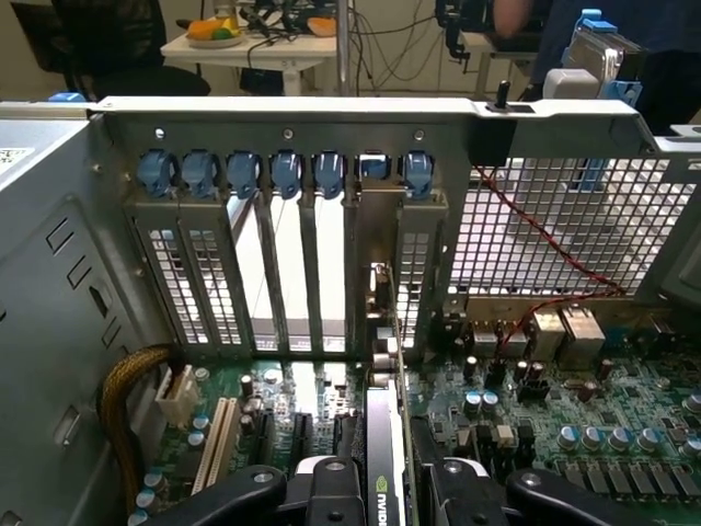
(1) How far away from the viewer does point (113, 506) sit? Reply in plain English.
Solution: Its depth is about 19.7 cm.
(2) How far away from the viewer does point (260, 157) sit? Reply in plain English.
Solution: Its depth is about 19.9 cm.
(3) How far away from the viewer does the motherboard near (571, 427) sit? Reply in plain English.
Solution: Its depth is about 22.0 cm.
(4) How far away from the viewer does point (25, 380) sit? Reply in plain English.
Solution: Its depth is about 14.5 cm.
